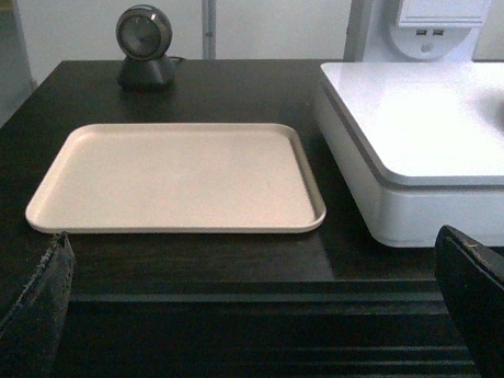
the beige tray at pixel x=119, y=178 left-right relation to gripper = left
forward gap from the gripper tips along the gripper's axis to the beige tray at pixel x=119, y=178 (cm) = 35.4
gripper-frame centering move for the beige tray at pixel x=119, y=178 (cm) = 11.4 left / 21.4 down
